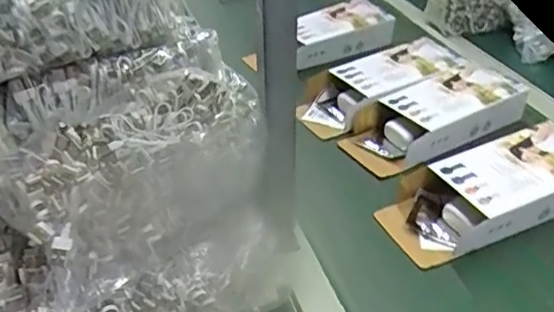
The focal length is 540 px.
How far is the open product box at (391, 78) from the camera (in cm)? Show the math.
Edges: (303, 120), (438, 44)
Real size: about 23.1 cm
Size in pixels = sqrt((438 - 303)^2 + (120 - 44)^2) = 155 px
Depth = focal length * real size / size in pixels = 540 * 23.1 / 155 = 80.5 cm
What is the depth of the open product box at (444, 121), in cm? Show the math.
Edges: (350, 156), (521, 83)
Real size: about 25.1 cm
Size in pixels = sqrt((521 - 350)^2 + (156 - 83)^2) = 186 px
Depth = focal length * real size / size in pixels = 540 * 25.1 / 186 = 72.9 cm
